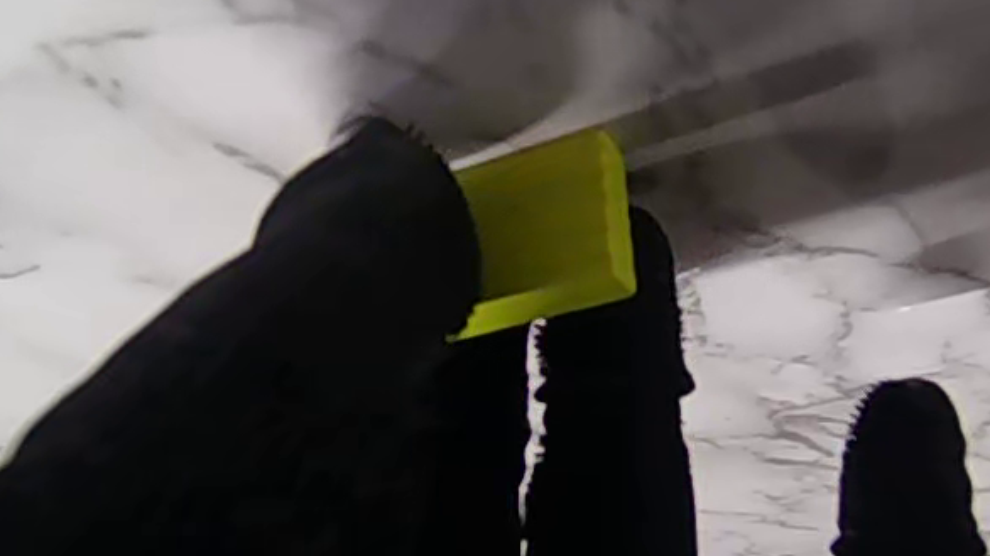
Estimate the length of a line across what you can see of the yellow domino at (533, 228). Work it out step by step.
Real size ≈ 2.0 cm
Endpoints: (514, 152), (556, 315)
Size in the image = √((556 − 514)² + (315 − 152)²) = 168 px
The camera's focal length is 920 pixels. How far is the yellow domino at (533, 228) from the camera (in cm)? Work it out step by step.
Depth = focal length × real size ÷ size in the image = 920 × 2.0 ÷ 168 = 11.0 cm
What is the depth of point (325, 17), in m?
0.087
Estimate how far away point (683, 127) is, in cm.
10.8
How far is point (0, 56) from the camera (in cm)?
8.8
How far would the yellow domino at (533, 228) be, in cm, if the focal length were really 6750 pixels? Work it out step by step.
Depth = focal length × real size ÷ size in the image = 6750 × 2.0 ÷ 168 = 80.4 cm
